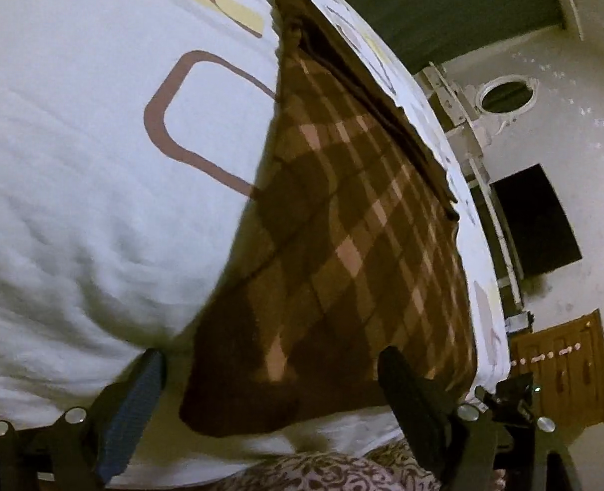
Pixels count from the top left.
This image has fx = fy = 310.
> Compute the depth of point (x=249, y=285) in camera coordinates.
Around 0.112 m.
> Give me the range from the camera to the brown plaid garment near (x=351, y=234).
Around 0.178 m.
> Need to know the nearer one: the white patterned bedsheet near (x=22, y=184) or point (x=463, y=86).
The white patterned bedsheet near (x=22, y=184).
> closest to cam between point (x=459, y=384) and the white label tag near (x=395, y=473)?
Not in the image.
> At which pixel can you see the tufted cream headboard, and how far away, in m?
Not visible.
